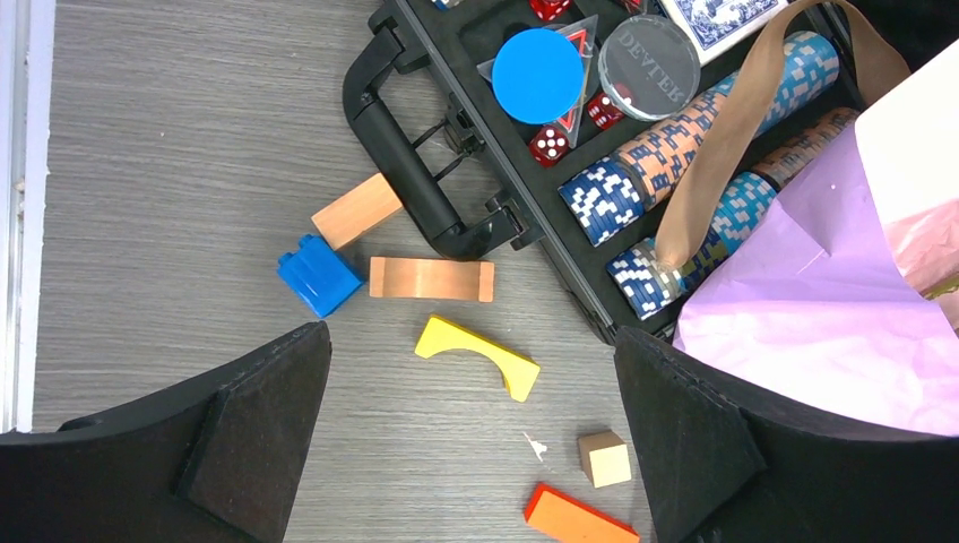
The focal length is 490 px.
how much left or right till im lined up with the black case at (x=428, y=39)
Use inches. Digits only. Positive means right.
-1.0
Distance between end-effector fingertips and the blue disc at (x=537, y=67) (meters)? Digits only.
0.178
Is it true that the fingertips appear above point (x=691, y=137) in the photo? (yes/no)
no
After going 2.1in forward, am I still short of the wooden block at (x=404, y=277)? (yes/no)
yes
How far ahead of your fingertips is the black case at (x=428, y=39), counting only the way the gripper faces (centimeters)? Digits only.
18.7
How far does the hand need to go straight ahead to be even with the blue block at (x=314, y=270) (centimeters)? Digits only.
10.2
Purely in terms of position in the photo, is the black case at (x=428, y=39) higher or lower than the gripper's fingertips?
higher
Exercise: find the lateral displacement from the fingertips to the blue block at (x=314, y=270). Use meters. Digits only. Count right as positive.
-0.092
